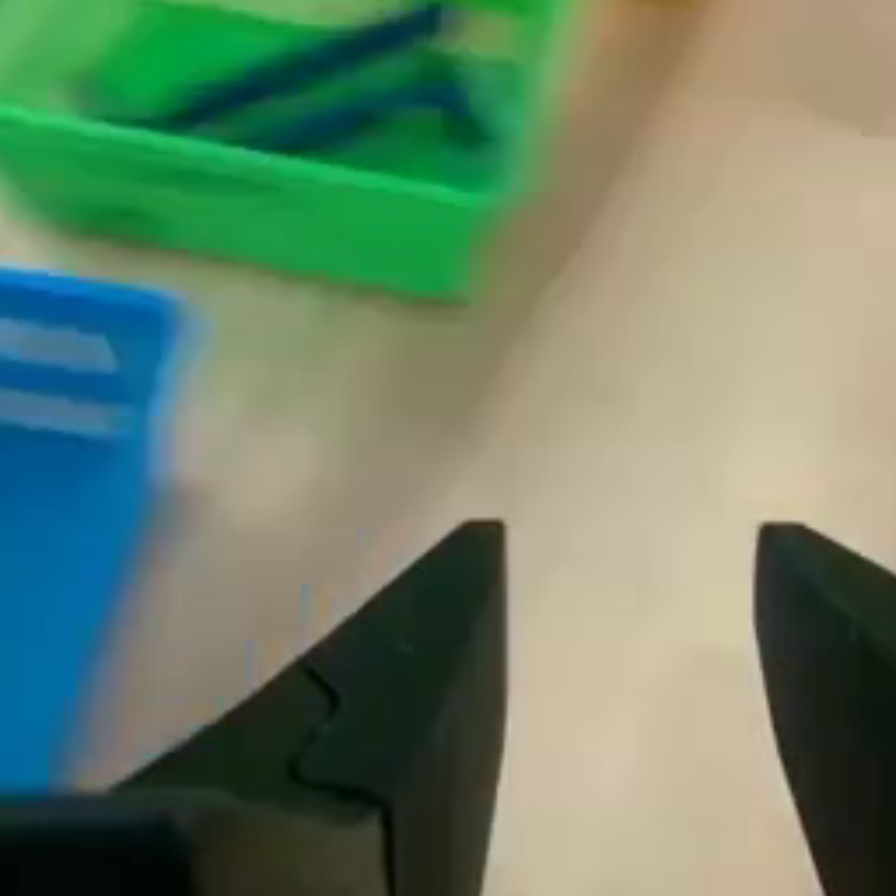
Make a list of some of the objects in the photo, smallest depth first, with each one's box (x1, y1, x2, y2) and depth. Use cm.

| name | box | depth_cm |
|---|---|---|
| dark blue pen | [231, 63, 490, 154] | 31.7 |
| dark blue pen | [105, 4, 452, 133] | 32.3 |

